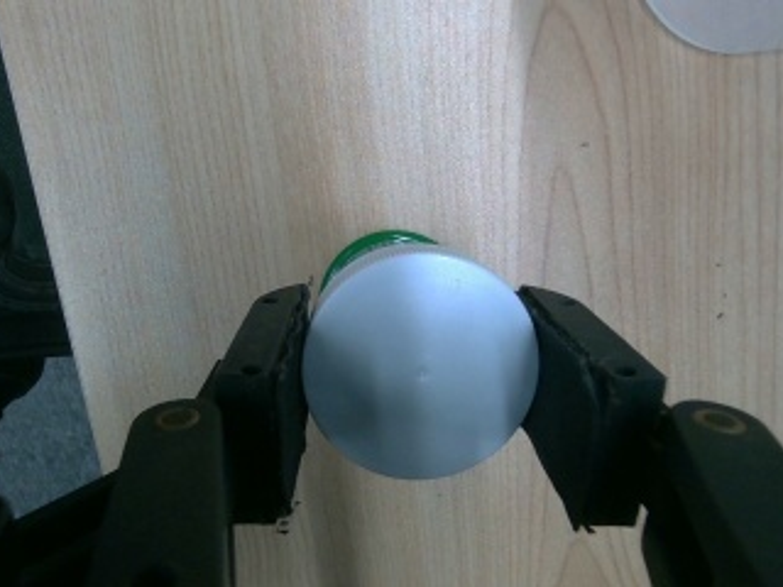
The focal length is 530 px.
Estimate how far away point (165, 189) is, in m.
0.135
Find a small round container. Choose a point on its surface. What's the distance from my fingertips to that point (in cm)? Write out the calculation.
Where the fingertips would meet: pixel (408, 324), depth: about 11.2 cm
Small round container: pixel (419, 353), depth: about 7.9 cm
Ahead = object depth - fingertip depth = 7.9 - 11.2 = -3.3 cm
Right of the fingertips: about -0.1 cm
Down from the fingertips: about 0.2 cm
Total distance = sqrt(ahead^2 + right^2 + down^2) = sqrt((-3.3)^2 + (-0.1)^2 + 0.2^2) = 3.3 cm
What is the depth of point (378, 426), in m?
0.081
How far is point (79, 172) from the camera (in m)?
0.133
